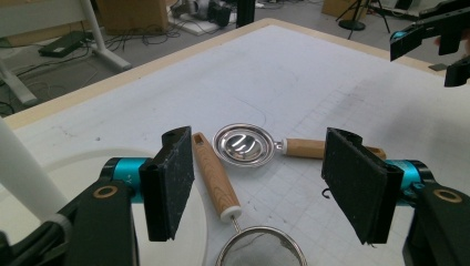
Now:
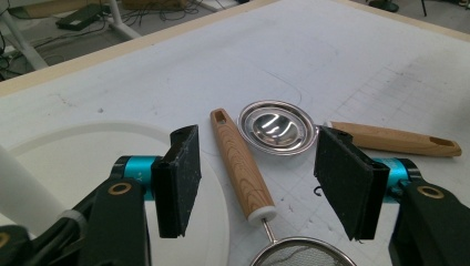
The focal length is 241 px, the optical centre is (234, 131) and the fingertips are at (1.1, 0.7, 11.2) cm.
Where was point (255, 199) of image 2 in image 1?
[225, 202]
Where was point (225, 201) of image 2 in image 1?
[204, 207]
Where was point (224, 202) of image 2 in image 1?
[203, 209]
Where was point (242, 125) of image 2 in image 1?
[216, 145]
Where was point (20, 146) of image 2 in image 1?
[32, 172]
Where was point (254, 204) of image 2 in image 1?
[224, 205]
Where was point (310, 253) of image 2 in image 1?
[266, 237]
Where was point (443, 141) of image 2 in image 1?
[374, 149]
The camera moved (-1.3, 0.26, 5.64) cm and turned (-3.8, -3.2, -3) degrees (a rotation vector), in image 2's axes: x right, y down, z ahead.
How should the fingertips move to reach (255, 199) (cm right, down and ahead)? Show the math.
Same point in image 1: (225, 202)
Lens distortion: small
Corrected for the turn = (225, 202) rotated by (3.8, 3.2, 3) degrees = (235, 185)
Parallax in x = 235 - 255 = -20 px
Pixels from centre = 235 - 234 = 1 px
Depth = (focal length × move right - pixels from centre × move ahead) / parallax = (241 × (-1.3) - 1 × 5.64) / (-20) = (-313.3 - 5.64) / (-20) = -318.94 / (-20) = 15.9 cm
Right of the camera = (x - centre x) × depth / focal length = (255 - 234) × 15.9 / 241 = 1.4 cm
Down from the camera = (y - centre y) × depth / focal length = (199 - 131) × 15.9 / 241 = 4.5 cm
Offset = (right, down, depth) - fingertips = (1.4, 4.5, 15.9) - (1.1, 0.7, 11.2) = (0.3, 3.8, 4.7) cm
Between the fingers? no
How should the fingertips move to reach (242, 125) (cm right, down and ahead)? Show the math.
Same point in image 1: (216, 145)
Lens distortion: small
Corrected for the turn = (216, 145) rotated by (3.8, 3.2, 3) degrees = (229, 128)
Parallax in x = 229 - 242 = -13 px
Pixels from centre = 229 - 234 = -5 px
Depth = (focal length × move right - pixels from centre × move ahead) / parallax = (241 × (-1.3) - (-5) × 5.64) / (-13) = (-313.3 - (-28.2)) / (-13) = -285.1 / (-13) = 21.9 cm
Right of the camera = (x - centre x) × depth / focal length = (242 - 234) × 21.9 / 241 = 0.7 cm
Down from the camera = (y - centre y) × depth / focal length = (125 - 131) × 21.9 / 241 = -0.5 cm
Offset = (right, down, depth) - fingertips = (0.7, -0.5, 21.9) - (1.1, 0.7, 11.2) = (-0.4, -1.2, 10.7) cm
Between the fingers? no
